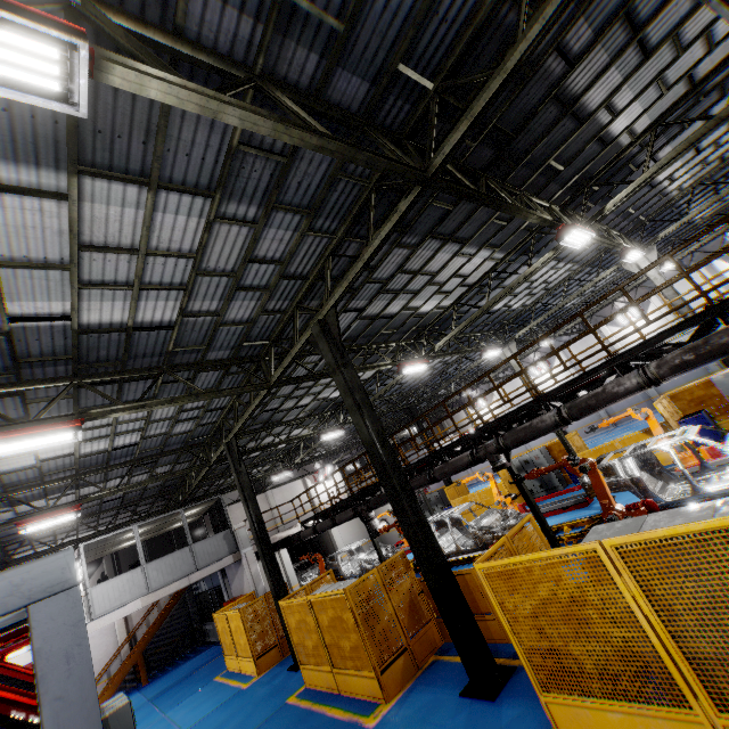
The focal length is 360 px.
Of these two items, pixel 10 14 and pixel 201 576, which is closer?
pixel 10 14

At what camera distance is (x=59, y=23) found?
8.91ft

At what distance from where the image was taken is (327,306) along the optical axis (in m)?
8.80

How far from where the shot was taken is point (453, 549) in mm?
15148

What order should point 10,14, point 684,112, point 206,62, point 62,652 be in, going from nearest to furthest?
point 10,14
point 62,652
point 206,62
point 684,112

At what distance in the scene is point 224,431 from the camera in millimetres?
16750

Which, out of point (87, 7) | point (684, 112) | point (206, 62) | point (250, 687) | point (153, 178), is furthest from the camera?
point (250, 687)

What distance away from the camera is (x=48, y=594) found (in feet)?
10.0

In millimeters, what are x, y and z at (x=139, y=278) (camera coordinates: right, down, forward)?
(-4234, -1618, 6859)

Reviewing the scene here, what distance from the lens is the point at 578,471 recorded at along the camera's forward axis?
28.1 ft

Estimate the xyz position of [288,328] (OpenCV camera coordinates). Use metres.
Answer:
(-2.31, -1.09, 11.10)

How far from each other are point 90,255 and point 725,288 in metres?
35.3

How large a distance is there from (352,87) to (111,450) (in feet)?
45.4

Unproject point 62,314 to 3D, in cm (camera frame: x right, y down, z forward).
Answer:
(-574, -94, 692)

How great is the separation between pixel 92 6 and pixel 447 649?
1216cm

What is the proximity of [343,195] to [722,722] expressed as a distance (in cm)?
880

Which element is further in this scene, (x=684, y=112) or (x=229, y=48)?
(x=684, y=112)

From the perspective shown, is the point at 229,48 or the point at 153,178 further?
the point at 153,178

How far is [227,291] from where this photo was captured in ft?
27.4

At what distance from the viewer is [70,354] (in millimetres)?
7973

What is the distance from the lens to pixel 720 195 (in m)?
14.3

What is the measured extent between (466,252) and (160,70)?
32.0 feet

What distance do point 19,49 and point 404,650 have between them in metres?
11.0
